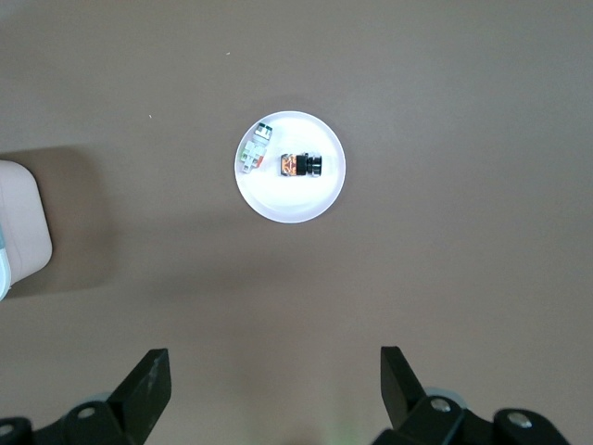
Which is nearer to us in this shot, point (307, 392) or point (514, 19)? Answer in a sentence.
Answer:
Pretty sure it's point (514, 19).
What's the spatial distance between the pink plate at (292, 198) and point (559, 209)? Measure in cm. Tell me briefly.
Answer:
About 46.3 centimeters.
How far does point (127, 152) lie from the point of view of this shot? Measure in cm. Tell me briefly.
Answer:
Depth: 61.5 centimeters.
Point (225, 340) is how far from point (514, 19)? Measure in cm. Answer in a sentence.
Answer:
It's about 73.4 centimeters.
